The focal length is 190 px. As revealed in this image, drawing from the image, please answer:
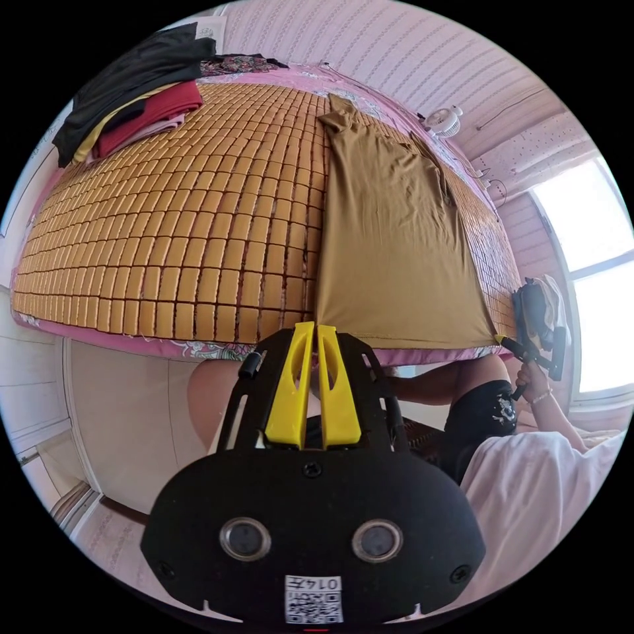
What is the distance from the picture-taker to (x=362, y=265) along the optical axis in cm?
30.8

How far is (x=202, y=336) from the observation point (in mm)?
214

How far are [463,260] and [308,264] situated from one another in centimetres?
52.0

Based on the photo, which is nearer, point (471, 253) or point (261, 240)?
point (261, 240)

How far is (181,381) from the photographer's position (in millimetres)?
669

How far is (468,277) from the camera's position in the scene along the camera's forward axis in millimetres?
456

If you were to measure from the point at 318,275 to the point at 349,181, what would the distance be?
0.249 metres

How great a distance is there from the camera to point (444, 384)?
605 millimetres

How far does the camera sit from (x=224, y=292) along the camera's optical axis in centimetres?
22.4

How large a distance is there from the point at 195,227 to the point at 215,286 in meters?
0.105

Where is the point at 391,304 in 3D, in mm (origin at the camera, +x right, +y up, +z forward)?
(131, 33, 319)

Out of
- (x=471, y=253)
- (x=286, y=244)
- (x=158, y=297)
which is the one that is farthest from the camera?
(x=471, y=253)

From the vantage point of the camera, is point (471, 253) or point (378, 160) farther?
point (471, 253)

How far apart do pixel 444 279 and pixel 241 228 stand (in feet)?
1.503

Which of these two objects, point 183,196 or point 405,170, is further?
point 405,170

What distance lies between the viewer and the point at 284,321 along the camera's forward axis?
0.248m

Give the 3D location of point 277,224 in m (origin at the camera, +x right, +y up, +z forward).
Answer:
(-0.065, 0.153, 0.262)

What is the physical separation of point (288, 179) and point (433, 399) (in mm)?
860

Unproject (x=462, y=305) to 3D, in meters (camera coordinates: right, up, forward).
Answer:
(0.392, 0.049, 0.416)

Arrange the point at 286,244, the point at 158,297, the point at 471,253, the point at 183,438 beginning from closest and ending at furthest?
the point at 158,297 → the point at 286,244 → the point at 471,253 → the point at 183,438

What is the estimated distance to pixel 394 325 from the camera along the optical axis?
316mm

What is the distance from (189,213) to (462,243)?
731 mm

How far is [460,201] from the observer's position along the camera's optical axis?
59.6 cm
